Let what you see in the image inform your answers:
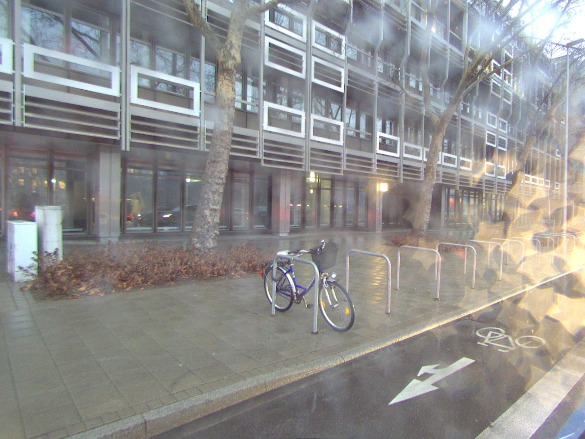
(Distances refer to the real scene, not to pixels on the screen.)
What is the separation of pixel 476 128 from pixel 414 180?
7959mm

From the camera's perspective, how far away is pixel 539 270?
958cm

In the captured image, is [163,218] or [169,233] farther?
[163,218]

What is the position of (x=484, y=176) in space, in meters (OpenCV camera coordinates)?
(15.44, -3.36, 28.51)

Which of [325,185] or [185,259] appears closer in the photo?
[185,259]

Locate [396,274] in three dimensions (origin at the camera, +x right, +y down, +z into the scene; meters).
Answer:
(2.45, 1.24, 8.47)

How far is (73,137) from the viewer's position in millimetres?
11154

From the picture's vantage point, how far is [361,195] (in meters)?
27.7

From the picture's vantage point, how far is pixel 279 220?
17049 millimetres

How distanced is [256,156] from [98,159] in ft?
17.6

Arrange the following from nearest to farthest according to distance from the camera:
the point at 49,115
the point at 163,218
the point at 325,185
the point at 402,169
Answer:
the point at 49,115 → the point at 402,169 → the point at 325,185 → the point at 163,218

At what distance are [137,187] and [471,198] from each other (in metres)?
28.7

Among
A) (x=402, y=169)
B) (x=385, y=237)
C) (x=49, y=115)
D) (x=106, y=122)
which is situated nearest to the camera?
(x=49, y=115)

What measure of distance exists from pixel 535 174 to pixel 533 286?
36433mm

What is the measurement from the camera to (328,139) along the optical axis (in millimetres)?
16757

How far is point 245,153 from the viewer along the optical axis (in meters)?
14.0

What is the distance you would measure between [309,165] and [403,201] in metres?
15.2

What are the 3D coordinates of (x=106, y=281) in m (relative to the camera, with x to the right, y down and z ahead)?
(-3.11, 1.00, 6.24)

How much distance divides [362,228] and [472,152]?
11.6 m

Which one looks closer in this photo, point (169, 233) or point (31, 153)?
point (31, 153)

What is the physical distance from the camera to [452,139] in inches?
1073

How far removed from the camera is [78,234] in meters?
13.9

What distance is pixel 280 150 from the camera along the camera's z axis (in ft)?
49.8
